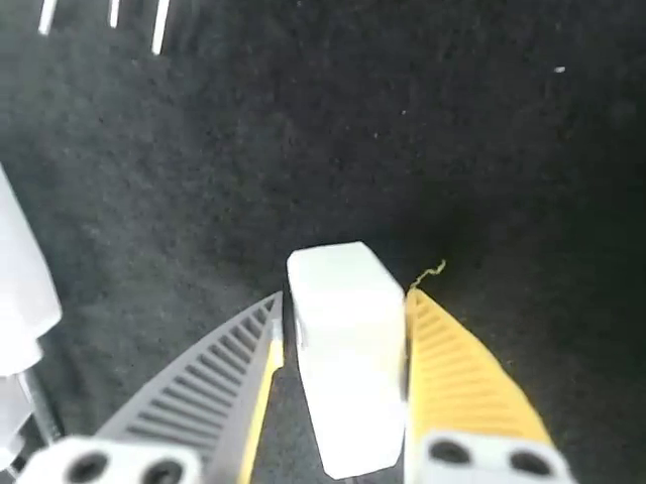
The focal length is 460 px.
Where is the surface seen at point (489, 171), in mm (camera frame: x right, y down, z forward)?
(42, -15, 110)

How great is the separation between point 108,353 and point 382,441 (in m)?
0.083

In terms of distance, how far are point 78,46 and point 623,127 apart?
4.99 inches

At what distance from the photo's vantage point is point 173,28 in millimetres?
105

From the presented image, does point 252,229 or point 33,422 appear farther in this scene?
point 33,422

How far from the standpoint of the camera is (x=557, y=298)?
0.120 m

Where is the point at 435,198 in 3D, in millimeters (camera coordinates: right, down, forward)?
(30, -9, 113)

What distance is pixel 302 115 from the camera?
109 mm

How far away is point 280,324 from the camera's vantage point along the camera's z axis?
11.3cm

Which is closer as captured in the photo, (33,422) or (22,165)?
(22,165)

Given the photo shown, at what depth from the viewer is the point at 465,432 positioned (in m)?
0.079

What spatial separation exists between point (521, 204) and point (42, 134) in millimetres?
120

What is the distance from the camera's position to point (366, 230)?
11.7 centimetres

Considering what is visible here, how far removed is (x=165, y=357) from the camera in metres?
0.136

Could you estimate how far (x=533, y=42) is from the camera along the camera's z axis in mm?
100

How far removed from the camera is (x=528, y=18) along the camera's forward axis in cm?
9.8

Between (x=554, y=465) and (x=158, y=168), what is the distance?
0.337 feet

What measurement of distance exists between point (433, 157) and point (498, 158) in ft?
0.049

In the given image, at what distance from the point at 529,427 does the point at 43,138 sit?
0.125 m

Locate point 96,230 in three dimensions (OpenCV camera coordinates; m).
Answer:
(-0.058, -0.002, 0.124)
